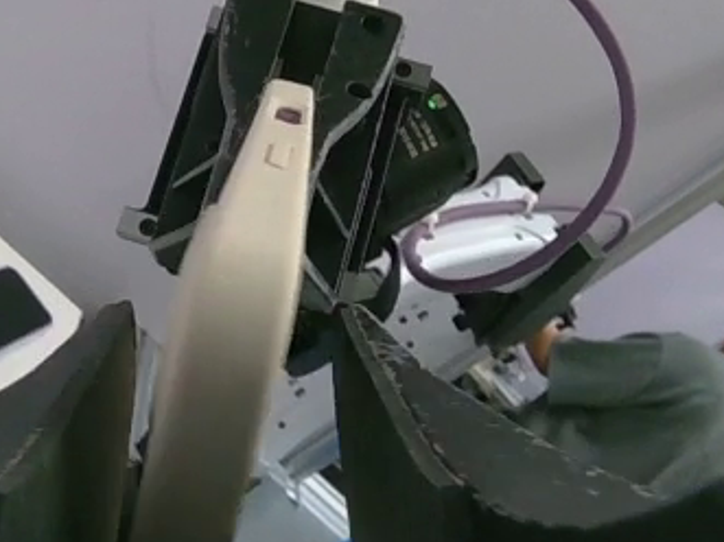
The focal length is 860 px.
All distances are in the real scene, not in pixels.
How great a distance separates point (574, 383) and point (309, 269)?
79.96 inches

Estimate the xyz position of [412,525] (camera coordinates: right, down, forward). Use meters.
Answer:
(0.004, 0.023, 0.079)

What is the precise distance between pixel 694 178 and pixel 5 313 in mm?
705

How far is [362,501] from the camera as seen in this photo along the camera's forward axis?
110mm

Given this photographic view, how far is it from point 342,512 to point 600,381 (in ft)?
3.92

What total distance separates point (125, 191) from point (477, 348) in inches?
17.06

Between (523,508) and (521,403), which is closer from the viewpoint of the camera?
(523,508)

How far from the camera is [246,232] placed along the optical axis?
9.9cm

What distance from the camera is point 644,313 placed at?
334.5cm

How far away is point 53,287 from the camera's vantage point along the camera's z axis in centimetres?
85.1

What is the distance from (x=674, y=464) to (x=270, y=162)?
210.9 cm

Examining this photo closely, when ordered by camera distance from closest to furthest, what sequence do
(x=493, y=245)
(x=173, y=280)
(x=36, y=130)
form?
(x=493, y=245) → (x=36, y=130) → (x=173, y=280)

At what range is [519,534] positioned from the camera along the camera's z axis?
5.0cm

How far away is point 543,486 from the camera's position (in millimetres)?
75

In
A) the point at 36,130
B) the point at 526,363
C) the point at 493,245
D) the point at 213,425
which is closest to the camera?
the point at 213,425

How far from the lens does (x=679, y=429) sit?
2.08m

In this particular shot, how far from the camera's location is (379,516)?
0.10m

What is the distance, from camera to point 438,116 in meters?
0.37

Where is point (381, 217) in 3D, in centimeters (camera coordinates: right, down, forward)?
(0.7, -2.3, 36.8)

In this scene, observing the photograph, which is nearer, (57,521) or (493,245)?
(57,521)

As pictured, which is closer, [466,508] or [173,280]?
[466,508]

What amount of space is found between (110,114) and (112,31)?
0.279 feet

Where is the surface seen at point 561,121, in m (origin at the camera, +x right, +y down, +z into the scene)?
(0.197, -0.152, 0.891)
